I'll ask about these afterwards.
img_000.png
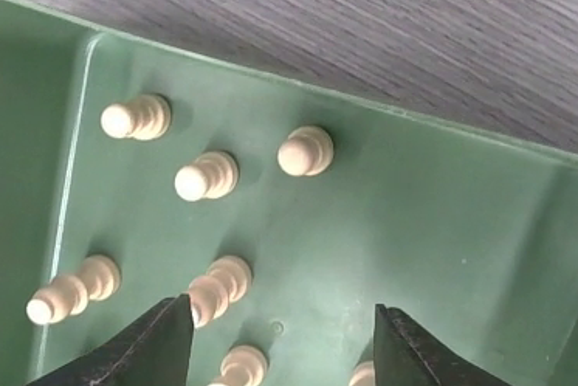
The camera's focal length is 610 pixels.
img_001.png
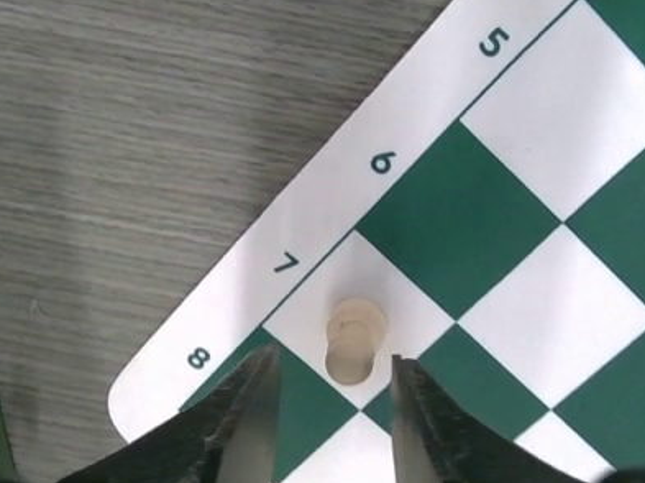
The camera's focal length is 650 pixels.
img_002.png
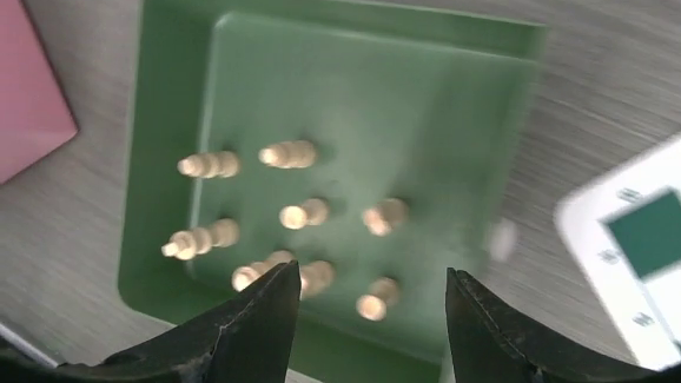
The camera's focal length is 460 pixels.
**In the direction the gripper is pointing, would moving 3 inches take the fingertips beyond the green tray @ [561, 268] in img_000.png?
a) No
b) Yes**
b

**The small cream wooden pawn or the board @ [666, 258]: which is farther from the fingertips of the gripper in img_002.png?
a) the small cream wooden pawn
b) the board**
b

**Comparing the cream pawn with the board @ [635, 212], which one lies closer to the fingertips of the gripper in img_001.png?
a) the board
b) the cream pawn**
b

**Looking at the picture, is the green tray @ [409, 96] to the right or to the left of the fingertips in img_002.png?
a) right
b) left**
a

